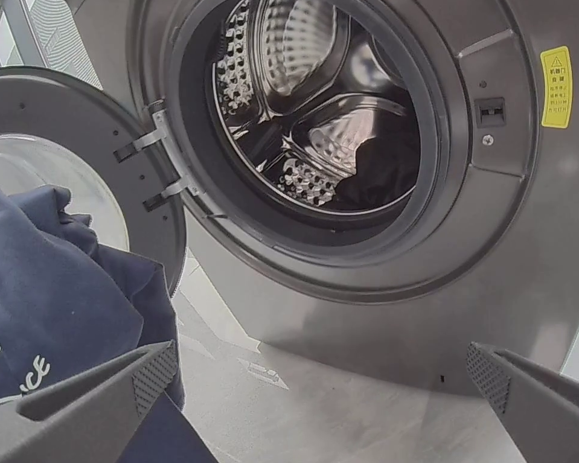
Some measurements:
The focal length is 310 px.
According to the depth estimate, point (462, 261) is 11.2 inches from the camera.
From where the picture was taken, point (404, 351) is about 17.0 inches away.
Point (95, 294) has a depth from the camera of 6.9 inches.
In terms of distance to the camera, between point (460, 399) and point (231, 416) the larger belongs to point (231, 416).
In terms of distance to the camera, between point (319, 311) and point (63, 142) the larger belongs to point (319, 311).
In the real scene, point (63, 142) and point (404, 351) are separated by 21.4 inches, point to point.
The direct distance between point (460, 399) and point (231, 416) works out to 16.7 inches.
